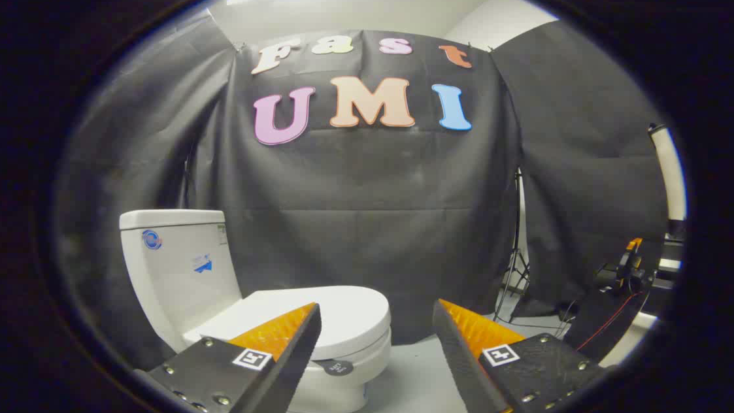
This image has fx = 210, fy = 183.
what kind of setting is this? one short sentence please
it's an indoor space with black fabric hung up as a backdrop.
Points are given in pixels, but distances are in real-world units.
Distance from the spot at pixel 523,132 to the spot at pixel 523,185? Round it.
14 in
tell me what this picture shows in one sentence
a fisheye view past two gripper fingers of a white toilet in front of a black curtain with colorful letters spelling "fast umi".
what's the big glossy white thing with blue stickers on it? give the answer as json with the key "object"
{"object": "toilet"}
Report the point-to-point distance between the spot at pixel 231,189 and the white toilet at 216,288. Round it.
20 in
depth from camera for the white toilet at 216,288
Round it.
18 in
